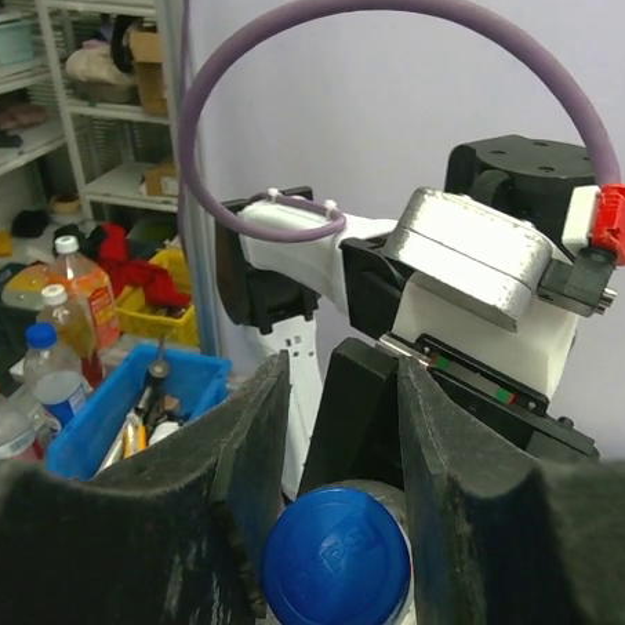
How far apart are the fingertips and the blue cap located at 335,566? 5.9 cm
